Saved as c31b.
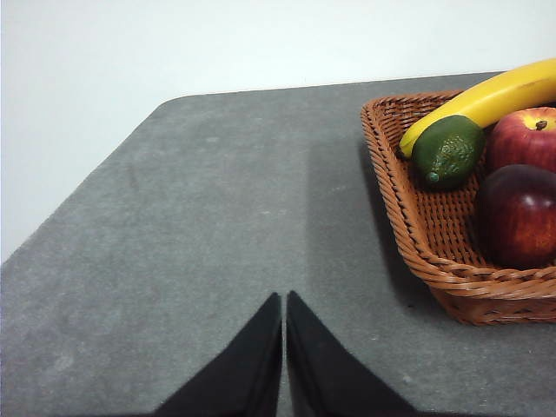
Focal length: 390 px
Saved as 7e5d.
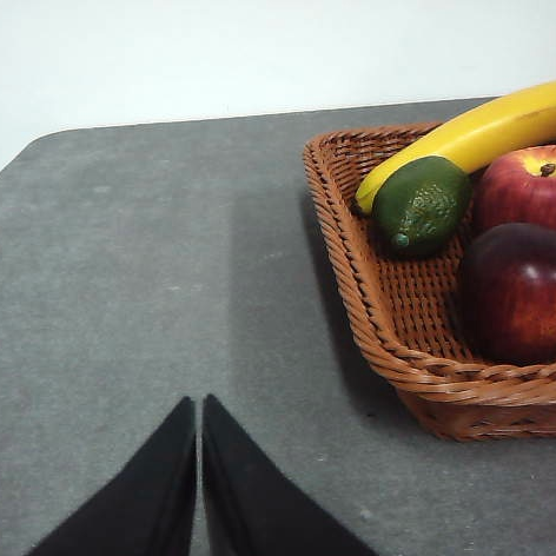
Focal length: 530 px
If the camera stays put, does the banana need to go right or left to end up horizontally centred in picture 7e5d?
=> left
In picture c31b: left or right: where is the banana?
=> right
